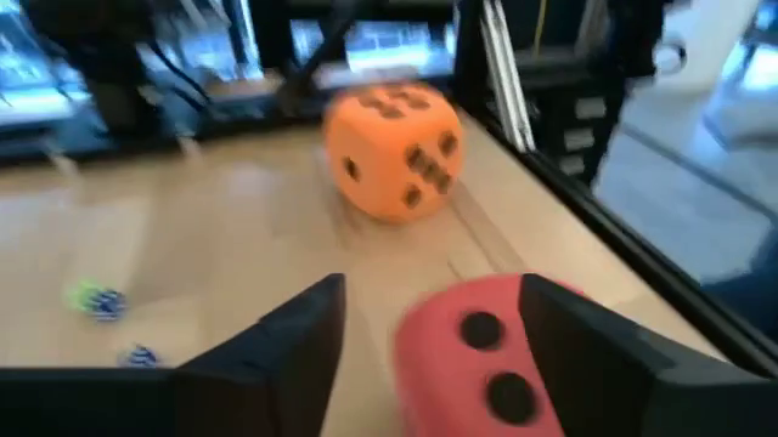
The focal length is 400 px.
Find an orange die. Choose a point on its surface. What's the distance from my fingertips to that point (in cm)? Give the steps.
Where the fingertips would meet: pixel (429, 291), depth ≈ 11.0 cm
Orange die: pixel (393, 128), depth ≈ 26.2 cm
Ahead = object depth - fingertip depth = 26.2 - 11.0 = 15.2 cm
Right of the fingertips ≈ -1.0 cm
Down from the fingertips ≈ -8.2 cm
Total distance = sqrt(ahead^2 + right^2 + down^2) = sqrt(15.2^2 + (-1.0)^2 + (-8.2)^2) = 17.3 cm
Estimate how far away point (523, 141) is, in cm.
39.7
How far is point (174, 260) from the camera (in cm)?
27.0
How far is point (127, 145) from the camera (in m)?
0.360
